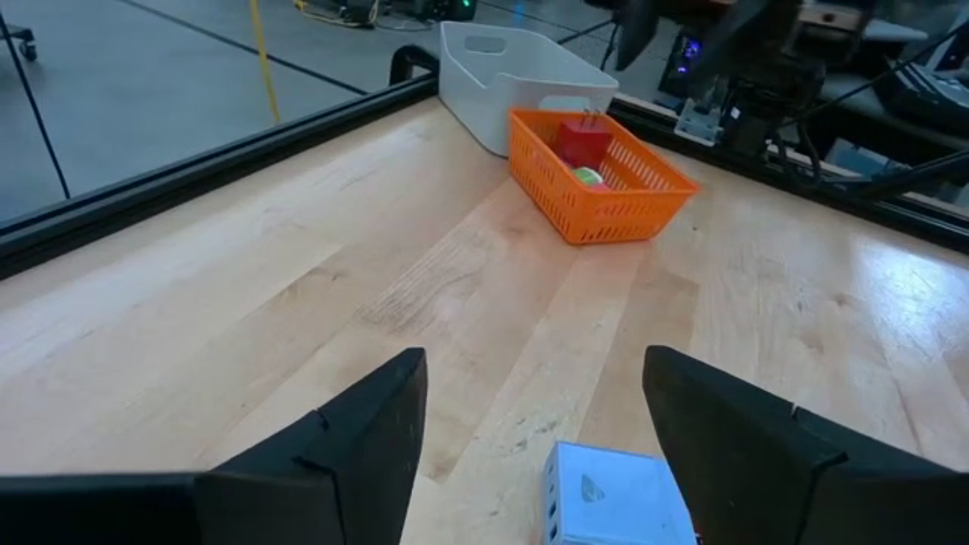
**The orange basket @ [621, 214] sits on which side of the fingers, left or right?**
Right.

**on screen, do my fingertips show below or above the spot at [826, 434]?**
Above.

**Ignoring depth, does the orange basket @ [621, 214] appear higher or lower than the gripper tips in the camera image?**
Higher.

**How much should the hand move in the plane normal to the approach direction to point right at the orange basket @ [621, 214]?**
Right: 9.1 centimeters, then down: 2.7 centimeters.

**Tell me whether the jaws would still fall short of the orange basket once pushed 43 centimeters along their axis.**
No.

